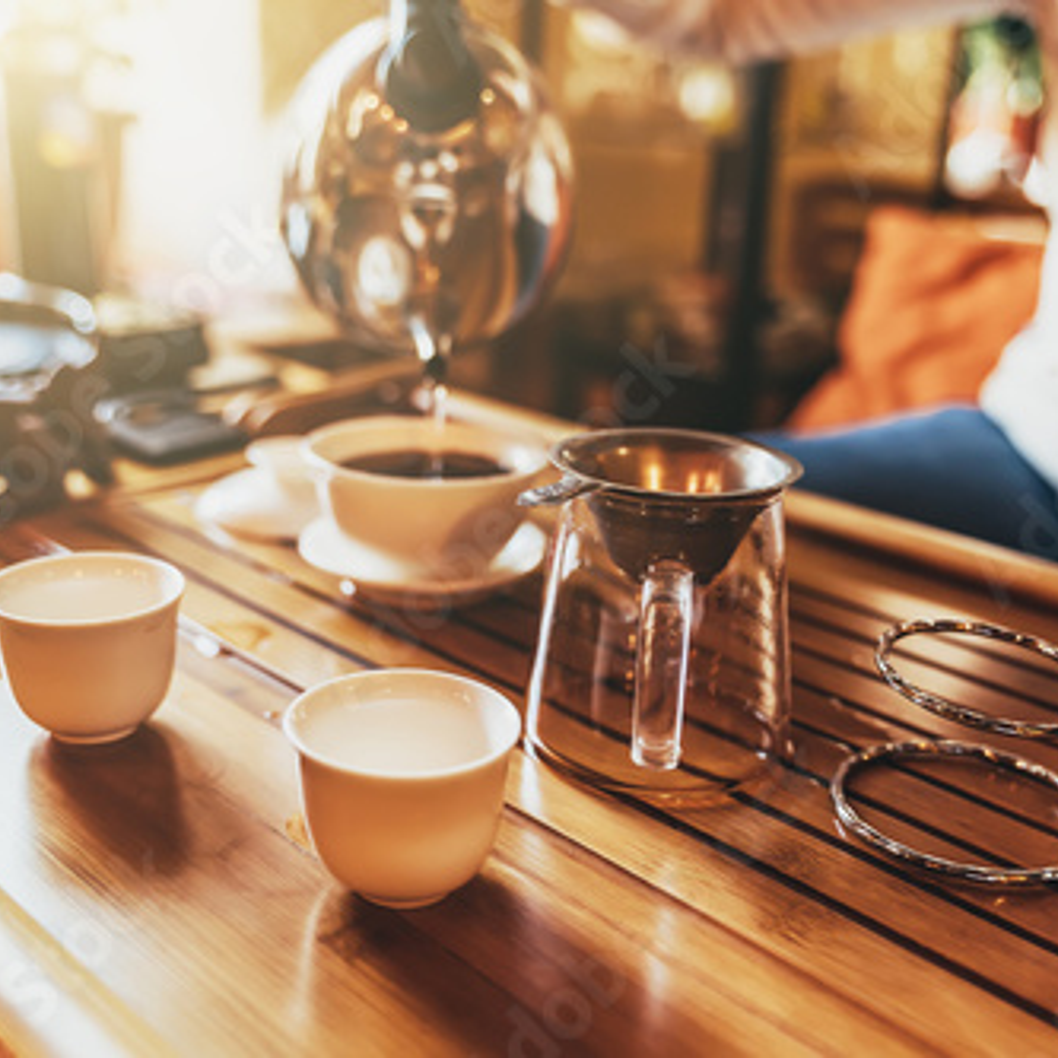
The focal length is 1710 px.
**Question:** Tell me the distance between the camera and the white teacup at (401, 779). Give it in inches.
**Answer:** Roughly 18.3 inches.

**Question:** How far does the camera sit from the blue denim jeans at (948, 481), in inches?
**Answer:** Roughly 35.8 inches.

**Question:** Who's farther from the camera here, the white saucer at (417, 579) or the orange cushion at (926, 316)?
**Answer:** The orange cushion.

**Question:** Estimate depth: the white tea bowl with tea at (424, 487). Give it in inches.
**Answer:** Roughly 24.8 inches.

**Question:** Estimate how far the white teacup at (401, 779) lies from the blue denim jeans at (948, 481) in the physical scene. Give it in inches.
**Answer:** Roughly 20.5 inches.

